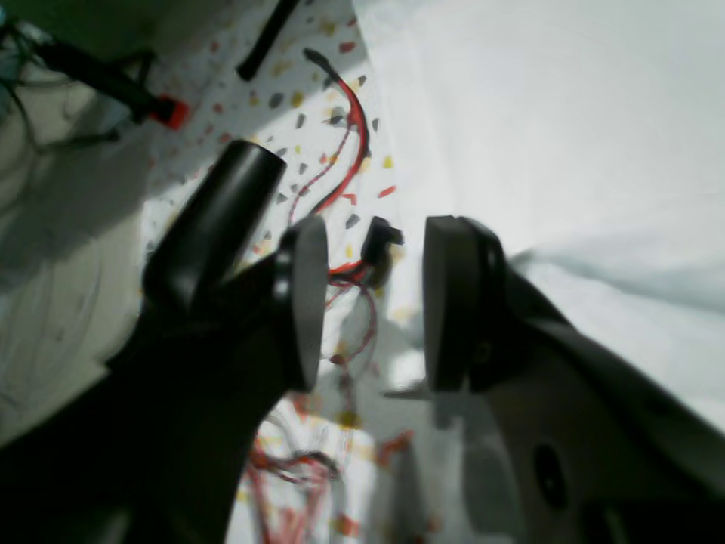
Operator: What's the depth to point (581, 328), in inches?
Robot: around 6.1 inches
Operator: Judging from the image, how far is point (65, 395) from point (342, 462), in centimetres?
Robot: around 33.0 centimetres
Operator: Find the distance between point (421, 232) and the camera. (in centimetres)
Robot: around 21.2 centimetres
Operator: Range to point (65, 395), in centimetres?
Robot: around 39.5 centimetres
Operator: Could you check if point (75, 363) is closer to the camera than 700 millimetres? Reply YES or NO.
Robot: YES
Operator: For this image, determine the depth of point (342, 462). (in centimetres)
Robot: around 20.1 centimetres
